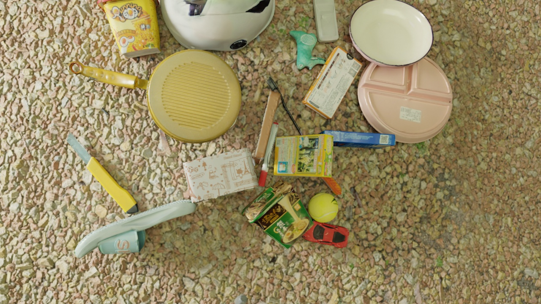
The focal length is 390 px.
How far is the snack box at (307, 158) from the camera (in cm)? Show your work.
Endpoints: (274, 155), (332, 155)
Real size ≈ 12.3 cm
Size in pixels = 332 - 274 = 58 px
Distance = focal length * real size / size in pixels = 390 * 12.3 / 58 = 82.7 cm
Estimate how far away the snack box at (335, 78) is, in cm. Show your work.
Endpoints: (349, 54), (315, 111)
Real size ≈ 15.3 cm
Size in pixels = sqrt((349 - 315)^2 + (111 - 54)^2) = 66 px
Distance = focal length * real size / size in pixels = 390 * 15.3 / 66 = 90.4 cm
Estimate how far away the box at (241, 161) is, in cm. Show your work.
Endpoints: (186, 177), (279, 99)
Real size ≈ 24.7 cm
Size in pixels = sqrt((279 - 186)^2 + (177 - 99)^2) = 121 px
Distance = focal length * real size / size in pixels = 390 * 24.7 / 121 = 79.6 cm
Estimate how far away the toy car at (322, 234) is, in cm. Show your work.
Endpoints: (304, 233), (347, 242)
Real size ≈ 9.8 cm
Size in pixels = sqrt((347 - 304)^2 + (242 - 233)^2) = 44 px
Distance = focal length * real size / size in pixels = 390 * 9.8 / 44 = 86.9 cm
